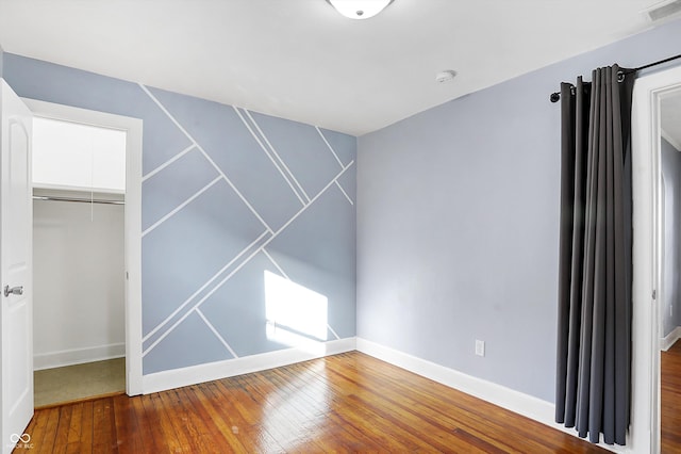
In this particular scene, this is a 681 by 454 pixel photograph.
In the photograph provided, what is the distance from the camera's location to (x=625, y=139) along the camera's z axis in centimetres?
228

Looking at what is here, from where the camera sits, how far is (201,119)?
3.43 m

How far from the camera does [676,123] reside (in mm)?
4148

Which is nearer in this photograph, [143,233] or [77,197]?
[143,233]

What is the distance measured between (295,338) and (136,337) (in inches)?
59.3

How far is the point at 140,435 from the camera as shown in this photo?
2441 millimetres

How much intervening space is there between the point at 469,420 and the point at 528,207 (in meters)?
1.59

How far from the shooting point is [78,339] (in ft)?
12.5

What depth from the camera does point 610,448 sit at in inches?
90.7

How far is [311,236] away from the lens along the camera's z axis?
4.11 meters

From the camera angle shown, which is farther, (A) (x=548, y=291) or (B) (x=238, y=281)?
(B) (x=238, y=281)

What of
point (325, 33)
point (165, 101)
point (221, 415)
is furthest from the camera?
point (165, 101)

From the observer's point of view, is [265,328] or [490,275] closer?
[490,275]

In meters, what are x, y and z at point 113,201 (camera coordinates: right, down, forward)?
(-2.29, -0.25, 3.83)

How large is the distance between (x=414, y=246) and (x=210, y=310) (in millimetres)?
2014

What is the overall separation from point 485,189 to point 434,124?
86cm

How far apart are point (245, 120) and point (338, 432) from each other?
281 cm

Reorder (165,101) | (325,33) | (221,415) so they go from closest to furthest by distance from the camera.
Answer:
1. (325,33)
2. (221,415)
3. (165,101)

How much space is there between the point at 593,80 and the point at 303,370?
10.8 feet

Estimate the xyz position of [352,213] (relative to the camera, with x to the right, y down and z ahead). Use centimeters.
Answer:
(15, -16, 450)

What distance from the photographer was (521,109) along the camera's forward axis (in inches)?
113

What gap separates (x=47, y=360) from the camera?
11.9ft

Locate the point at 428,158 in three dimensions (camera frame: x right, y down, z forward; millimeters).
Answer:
(839, -656, 3633)
